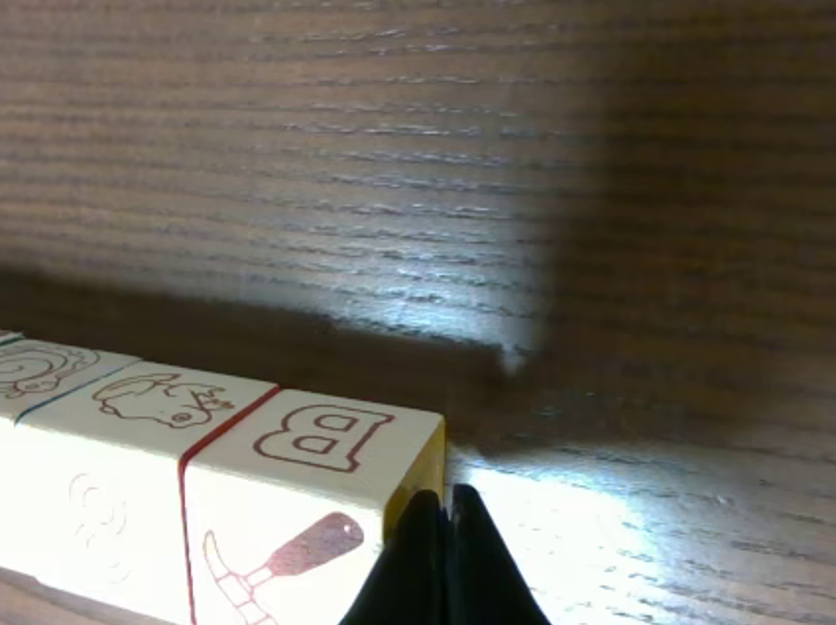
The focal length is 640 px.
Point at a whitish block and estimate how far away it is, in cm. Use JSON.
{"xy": [115, 437], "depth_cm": 9.0}
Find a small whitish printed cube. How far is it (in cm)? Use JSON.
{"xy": [303, 484], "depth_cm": 8.2}
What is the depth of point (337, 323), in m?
0.108
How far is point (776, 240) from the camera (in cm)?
8.5
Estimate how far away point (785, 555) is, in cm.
9.5
